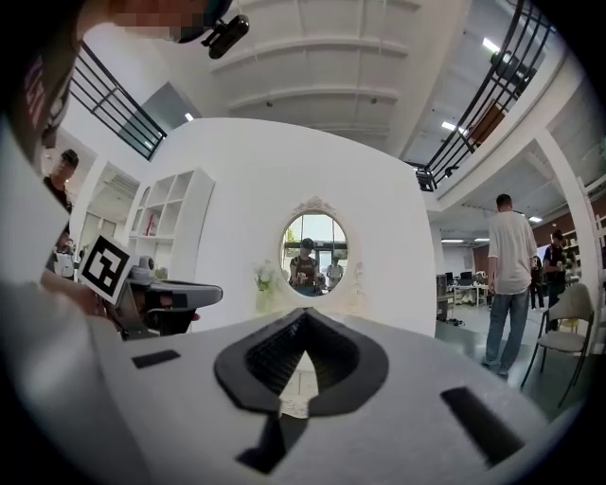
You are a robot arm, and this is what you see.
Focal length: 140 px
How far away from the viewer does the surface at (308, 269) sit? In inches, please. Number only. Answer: 35.5
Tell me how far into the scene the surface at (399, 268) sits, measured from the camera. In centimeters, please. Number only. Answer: 81.8
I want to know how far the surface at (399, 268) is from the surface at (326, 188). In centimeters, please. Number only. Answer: 75.2
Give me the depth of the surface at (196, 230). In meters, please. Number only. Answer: 1.029
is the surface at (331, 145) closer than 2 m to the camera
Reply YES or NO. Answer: YES
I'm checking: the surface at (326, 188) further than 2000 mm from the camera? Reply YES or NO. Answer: NO
